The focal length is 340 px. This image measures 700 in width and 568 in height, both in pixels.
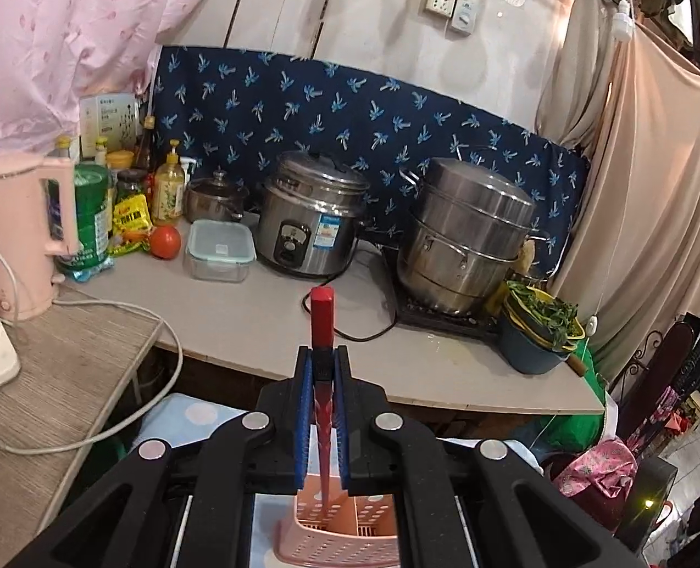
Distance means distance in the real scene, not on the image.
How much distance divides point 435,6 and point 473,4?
0.479 feet

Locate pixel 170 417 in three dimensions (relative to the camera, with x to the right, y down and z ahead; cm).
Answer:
(-25.9, 20.1, 41.8)

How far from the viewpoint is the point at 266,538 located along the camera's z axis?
31.4 cm

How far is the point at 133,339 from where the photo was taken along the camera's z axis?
43.1cm

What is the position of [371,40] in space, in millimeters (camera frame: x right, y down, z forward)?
(82, -749, 848)

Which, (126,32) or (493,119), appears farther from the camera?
(493,119)

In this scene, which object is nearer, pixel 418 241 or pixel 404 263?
pixel 418 241

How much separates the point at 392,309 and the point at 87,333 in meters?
0.65

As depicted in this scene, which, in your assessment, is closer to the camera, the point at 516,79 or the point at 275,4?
the point at 275,4

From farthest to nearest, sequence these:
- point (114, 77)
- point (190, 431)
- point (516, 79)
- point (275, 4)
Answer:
point (516, 79) → point (275, 4) → point (114, 77) → point (190, 431)

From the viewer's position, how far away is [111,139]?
2.251 feet

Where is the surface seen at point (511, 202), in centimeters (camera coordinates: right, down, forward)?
(32.9, -16.0, 61.4)

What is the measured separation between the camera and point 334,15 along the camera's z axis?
2.619ft

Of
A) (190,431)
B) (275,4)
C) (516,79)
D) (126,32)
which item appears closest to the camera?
(190,431)

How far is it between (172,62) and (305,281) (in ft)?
2.56

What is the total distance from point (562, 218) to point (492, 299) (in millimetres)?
422

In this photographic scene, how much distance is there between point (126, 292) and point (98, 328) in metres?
0.15

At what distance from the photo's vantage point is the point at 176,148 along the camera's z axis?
0.72 metres

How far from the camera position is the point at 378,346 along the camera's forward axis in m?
0.67

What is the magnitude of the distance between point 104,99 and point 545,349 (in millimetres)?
1240

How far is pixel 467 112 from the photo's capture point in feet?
2.83

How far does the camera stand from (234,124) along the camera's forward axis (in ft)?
2.88

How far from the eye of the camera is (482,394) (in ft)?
2.05
